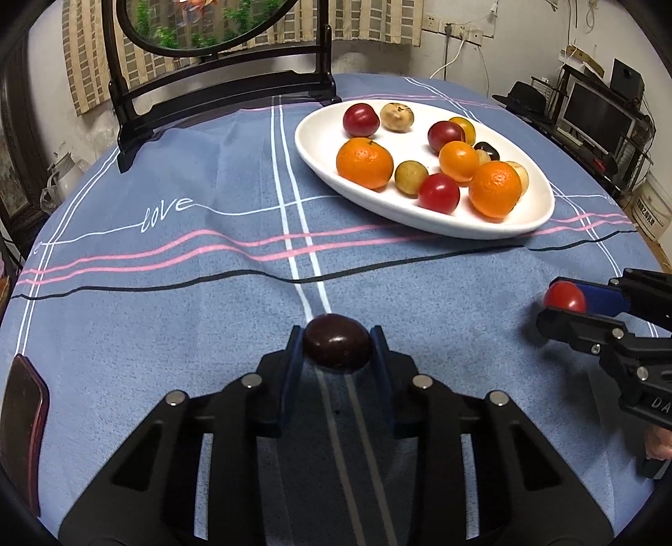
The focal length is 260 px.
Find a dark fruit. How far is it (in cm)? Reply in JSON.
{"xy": [337, 342], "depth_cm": 10.5}
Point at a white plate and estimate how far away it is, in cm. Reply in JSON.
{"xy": [320, 135], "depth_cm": 23.4}
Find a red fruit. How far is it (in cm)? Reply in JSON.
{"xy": [360, 118], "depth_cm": 23.3}
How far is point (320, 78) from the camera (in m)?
0.337
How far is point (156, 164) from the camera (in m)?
0.253
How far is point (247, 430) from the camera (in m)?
0.057
